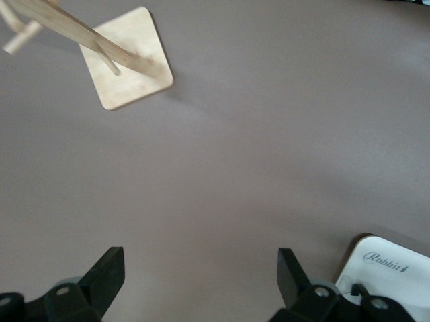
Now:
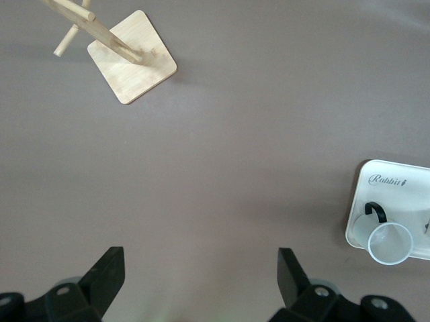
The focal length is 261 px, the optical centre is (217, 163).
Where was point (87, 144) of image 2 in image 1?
[58, 144]
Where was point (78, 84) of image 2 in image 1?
[61, 76]
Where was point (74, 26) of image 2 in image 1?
[34, 22]
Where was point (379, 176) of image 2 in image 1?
[377, 255]
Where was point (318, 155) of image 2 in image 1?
[312, 216]
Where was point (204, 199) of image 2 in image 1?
[174, 233]
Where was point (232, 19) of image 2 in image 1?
[247, 40]
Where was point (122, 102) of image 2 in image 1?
[105, 107]
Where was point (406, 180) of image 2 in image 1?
[407, 267]
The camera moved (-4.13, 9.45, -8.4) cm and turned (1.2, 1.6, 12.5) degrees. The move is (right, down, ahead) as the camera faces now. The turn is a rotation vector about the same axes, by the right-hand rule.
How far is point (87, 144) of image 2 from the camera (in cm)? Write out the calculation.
Match in image 1: (58, 144)
Lens distortion: small
With the camera's turn undone = (58, 144) rotated by (-1.2, -1.6, -12.5) degrees = (48, 185)
Disparity in y = 185 - 144 = 41 px
Pixels from centre = 185 - 163 = 22 px
Depth = (focal length * move down - pixels from centre * move ahead) / disparity = (261 * 9.45 - 22 * (-8.4)) / 41 = (2466.45 - (-184.8)) / 41 = 2651.25 / 41 = 64.7 cm
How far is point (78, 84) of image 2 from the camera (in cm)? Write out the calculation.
Match in image 1: (61, 76)
Lens distortion: small
With the camera's turn undone = (61, 76) rotated by (-1.2, -1.6, -12.5) degrees = (37, 117)
Disparity in x = 37 - 78 = -41 px
Pixels from centre = 37 - 217 = -180 px
Depth = (focal length * move right - pixels from centre * move ahead) / disparity = (261 * (-4.13) - (-180) * (-8.4)) / (-41) = (-1077.93 - 1512) / (-41) = -2589.93 / (-41) = 63.2 cm
